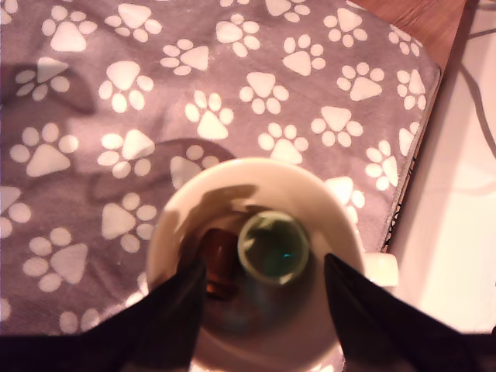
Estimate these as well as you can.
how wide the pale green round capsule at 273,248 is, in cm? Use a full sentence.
From the image, the width of the pale green round capsule at 273,248 is estimated at 3.8 cm.
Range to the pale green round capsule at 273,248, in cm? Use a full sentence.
The pale green round capsule at 273,248 appears at a camera distance of 18.8 cm.
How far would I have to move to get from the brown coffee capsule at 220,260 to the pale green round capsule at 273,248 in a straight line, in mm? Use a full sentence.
The estimated distance from the pale green round capsule at 273,248 to the brown coffee capsule at 220,260 is 31 mm.
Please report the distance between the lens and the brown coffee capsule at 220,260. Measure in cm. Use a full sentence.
The brown coffee capsule at 220,260 has a depth from the camera of 17.2 cm.
